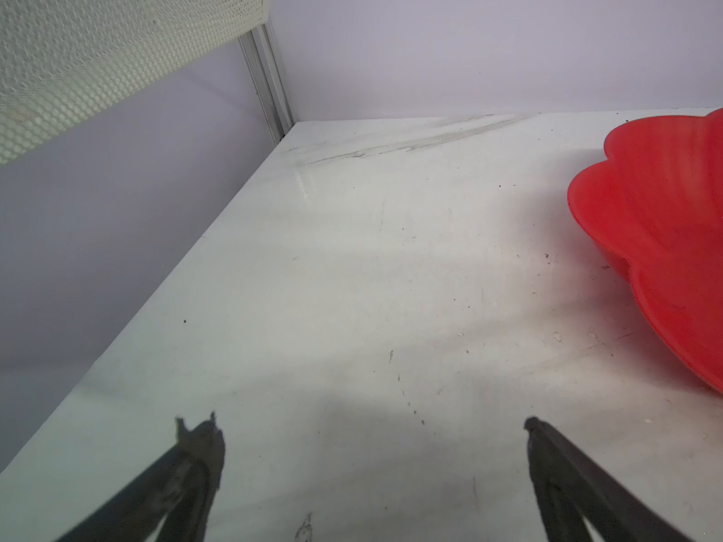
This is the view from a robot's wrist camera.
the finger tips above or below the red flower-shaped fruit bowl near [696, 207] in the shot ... below
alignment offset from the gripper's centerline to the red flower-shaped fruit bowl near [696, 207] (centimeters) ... 22.0 right, 2.9 up
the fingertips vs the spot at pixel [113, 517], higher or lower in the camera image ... higher
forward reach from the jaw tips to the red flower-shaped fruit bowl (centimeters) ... 13.8
